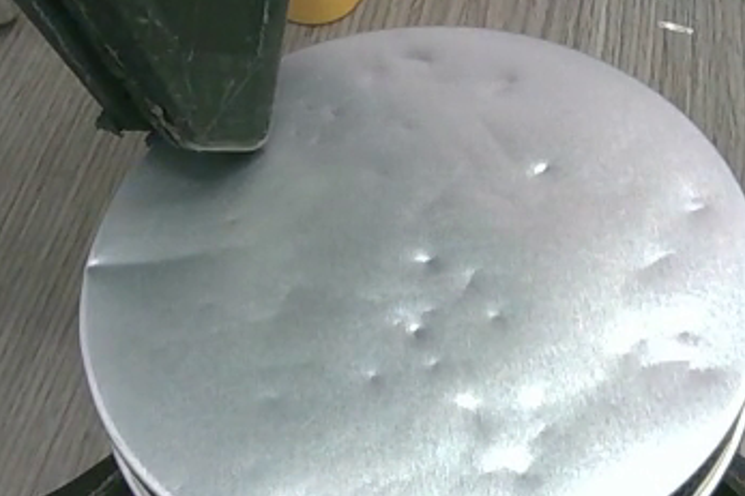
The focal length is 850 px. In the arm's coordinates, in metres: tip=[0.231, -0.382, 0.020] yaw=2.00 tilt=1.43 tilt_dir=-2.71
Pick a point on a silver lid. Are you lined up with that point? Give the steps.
Silver lid: pixel (421, 348)
Where the gripper would land, going straight down: (440, 444)
Gap right in the picture ~ 0.002 m
Gap up in the picture ~ -0.015 m (measured parallel to the ground, though from here the point appears above the landing spot)
Picture right, in the arm's axes = (cos(yaw), sin(yaw)) = (cos(2.00), sin(2.00)) = (-0.416, 0.909)
Picture up, in the arm's axes = (-sin(yaw), cos(yaw)) = (-0.909, -0.416)
Move = gap right * picture right + gap up * picture up = 0.002 * (-0.416, 0.909) + (-0.015) * (-0.909, -0.416) = (0.013, 0.008) m
New position = tip + move = (0.231, -0.382) + (0.013, 0.008) = (0.244, -0.374) m
Length of the move = sqrt(0.013**2 + 0.008**2) = 0.015 m
Lined up (within 0.02 m)? 0.015 < 0.02, so yes
